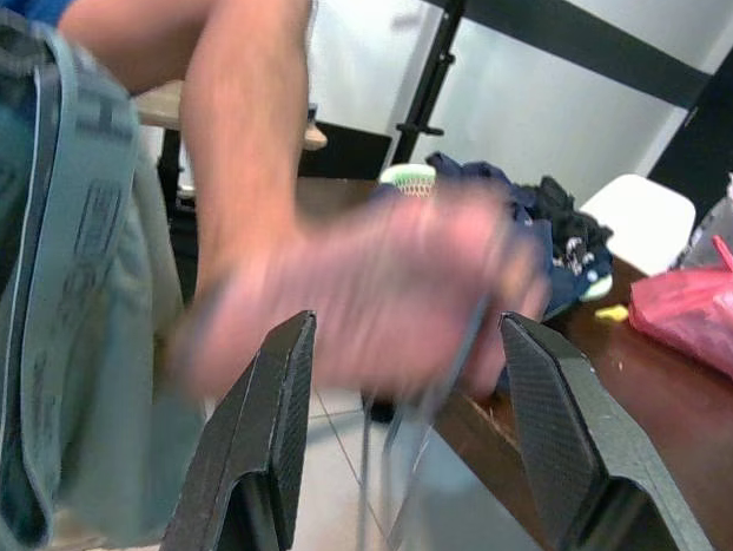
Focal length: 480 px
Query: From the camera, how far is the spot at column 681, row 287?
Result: 0.672 m.
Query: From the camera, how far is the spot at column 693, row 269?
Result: 0.705 m.
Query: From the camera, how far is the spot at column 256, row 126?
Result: 0.244 m.
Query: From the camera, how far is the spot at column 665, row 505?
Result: 0.064 m.
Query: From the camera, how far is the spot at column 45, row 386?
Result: 0.208 m.
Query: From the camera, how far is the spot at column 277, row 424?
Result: 0.075 m.
